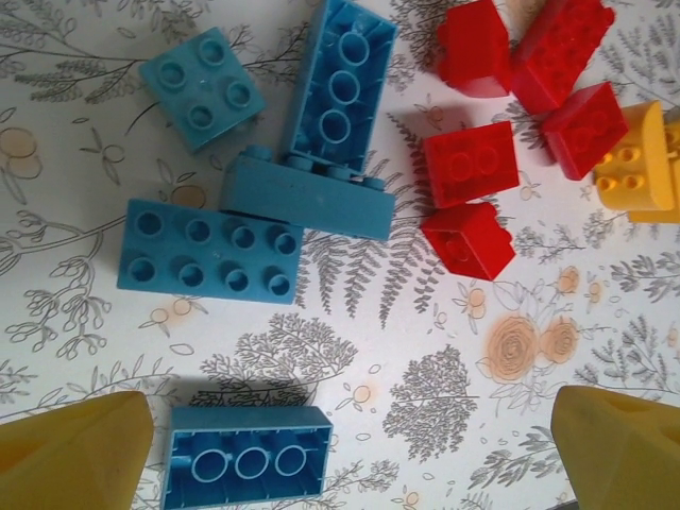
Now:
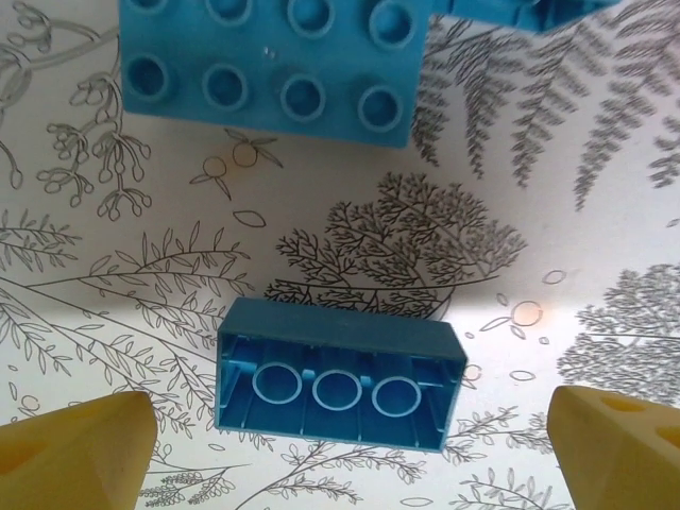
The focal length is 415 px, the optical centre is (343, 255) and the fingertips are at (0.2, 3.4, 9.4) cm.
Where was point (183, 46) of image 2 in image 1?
[168, 254]
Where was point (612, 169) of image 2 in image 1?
[396, 305]
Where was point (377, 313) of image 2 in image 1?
[270, 406]
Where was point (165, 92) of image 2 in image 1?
[154, 280]
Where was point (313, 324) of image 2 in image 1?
[234, 418]
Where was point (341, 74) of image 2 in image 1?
[259, 268]
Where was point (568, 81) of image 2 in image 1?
[370, 260]
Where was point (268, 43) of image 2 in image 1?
[218, 251]
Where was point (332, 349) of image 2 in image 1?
[246, 434]
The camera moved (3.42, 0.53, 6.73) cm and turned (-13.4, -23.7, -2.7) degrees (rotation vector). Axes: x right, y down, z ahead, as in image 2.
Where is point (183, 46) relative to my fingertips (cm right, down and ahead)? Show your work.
In image 1: (168, 254)
Lens distortion: small
With the camera's turn undone = (168, 254) rotated by (13.4, 23.7, 2.7) degrees = (350, 154)
Shift in x = 350 - 183 = 167 px
Pixels from centre = 350 - 343 = 7 px
Depth = (focal length * move right - pixels from centre * move ahead) / shift = (415 * 3.42 - 7 * 6.73) / 167 = (1419.3 - 47.11) / 167 = 1372.19 / 167 = 8.2 cm
Right of the camera = (x - centre x) * depth / focal length = (183 - 343) * 8.2 / 415 = -3.2 cm
Down from the camera = (y - centre y) * depth / focal length = (46 - 255) * 8.2 / 415 = -4.1 cm
From the fingertips = (right, down, depth) - fingertips = (-3.2, -4.1, 8.2) - (0.2, 3.4, 9.4) = (-3.4, -7.5, -1.2) cm
Between the fingers? no
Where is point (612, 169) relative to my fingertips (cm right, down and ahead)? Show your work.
In image 1: (396, 305)
Lens distortion: small
With the camera's turn undone = (396, 305) rotated by (13.4, 23.7, 2.7) degrees = (592, 214)
Shift in y = 214 - 169 = 45 px
Pixels from centre = 214 - 255 = -41 px
Depth = (focal length * move down - pixels from centre * move ahead) / shift = (415 * 0.53 - (-41) * 6.73) / 45 = (219.95 - (-275.93)) / 45 = 495.88 / 45 = 11.0 cm
Right of the camera = (x - centre x) * depth / focal length = (612 - 343) * 11.0 / 415 = 7.1 cm
Down from the camera = (y - centre y) * depth / focal length = (169 - 255) * 11.0 / 415 = -2.3 cm
From the fingertips = (right, down, depth) - fingertips = (7.1, -2.3, 11.0) - (0.2, 3.4, 9.4) = (6.9, -5.7, 1.6) cm
Between the fingers? no
